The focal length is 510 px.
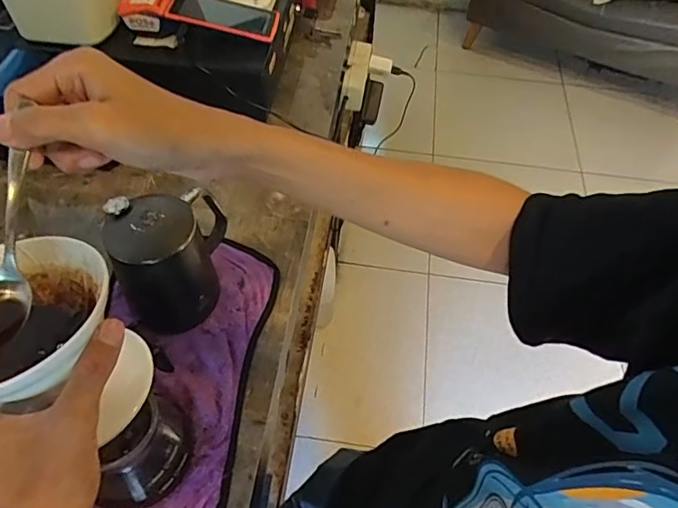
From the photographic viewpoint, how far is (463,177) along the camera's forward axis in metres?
0.37

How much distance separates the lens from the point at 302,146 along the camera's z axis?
321 millimetres

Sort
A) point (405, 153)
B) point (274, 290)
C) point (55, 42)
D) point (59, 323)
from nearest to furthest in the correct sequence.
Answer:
point (59, 323)
point (274, 290)
point (55, 42)
point (405, 153)

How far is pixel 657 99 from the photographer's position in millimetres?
2341

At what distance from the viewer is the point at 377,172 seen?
1.110 feet

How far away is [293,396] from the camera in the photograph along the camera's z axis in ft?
3.30

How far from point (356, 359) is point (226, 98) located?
0.99 metres

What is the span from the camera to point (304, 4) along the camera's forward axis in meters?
0.94

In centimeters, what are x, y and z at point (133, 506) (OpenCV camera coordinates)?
(-18.8, 23.1, 46.8)

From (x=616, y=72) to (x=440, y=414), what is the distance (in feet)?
5.96

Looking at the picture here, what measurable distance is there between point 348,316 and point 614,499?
4.293 feet

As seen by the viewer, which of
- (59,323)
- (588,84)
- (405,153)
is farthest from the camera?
(588,84)

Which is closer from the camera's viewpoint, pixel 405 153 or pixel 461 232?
pixel 461 232

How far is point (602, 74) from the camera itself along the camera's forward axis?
2.35 m

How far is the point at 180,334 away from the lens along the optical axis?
57.3 cm

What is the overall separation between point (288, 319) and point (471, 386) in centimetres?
106.9

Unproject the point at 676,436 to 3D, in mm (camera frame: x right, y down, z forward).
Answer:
(142, 77, 216)

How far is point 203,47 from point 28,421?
0.61m

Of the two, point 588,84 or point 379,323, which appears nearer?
point 379,323

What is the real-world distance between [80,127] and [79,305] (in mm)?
129

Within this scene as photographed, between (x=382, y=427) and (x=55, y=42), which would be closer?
(x=55, y=42)

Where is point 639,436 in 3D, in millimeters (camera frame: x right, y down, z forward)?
(137, 83, 234)

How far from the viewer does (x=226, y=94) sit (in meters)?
0.71
